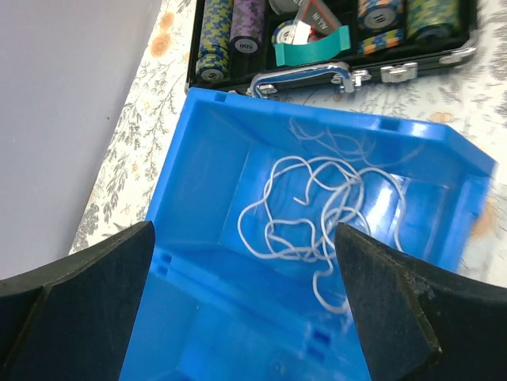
> Which way is the blue bin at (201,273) from the fingertips, left or right, and how far? No need to be exact. Write numbers in words.
left thirty-four millimetres
> Give the depth of the blue bin relative to the camera. No need to be exact. Write numbers in words.
two hundred thirty-eight millimetres
> If the gripper moves 330 millimetres in the direction it points, is it still short of the black case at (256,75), or not? Yes or no?
no
